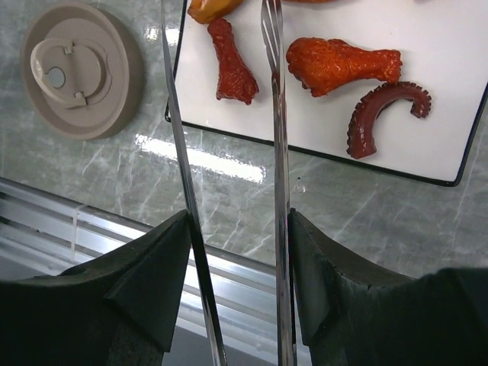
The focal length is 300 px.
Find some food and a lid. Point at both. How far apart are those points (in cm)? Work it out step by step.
Food: at (322, 64), depth ≈ 18.8 cm
Lid: at (84, 65), depth ≈ 25.4 cm
Gap across the image ≈ 18.9 cm
Depth gap = 25.4 - 18.8 = 6.6 cm
Total distance = sqrt(gap across the image^2 + depth gap^2) = sqrt(18.9^2 + 6.6^2) = 20.0 cm
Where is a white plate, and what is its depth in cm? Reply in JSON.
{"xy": [439, 34], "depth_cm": 18.8}
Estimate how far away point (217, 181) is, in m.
0.261
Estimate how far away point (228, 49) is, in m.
0.208
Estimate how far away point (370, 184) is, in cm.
22.9
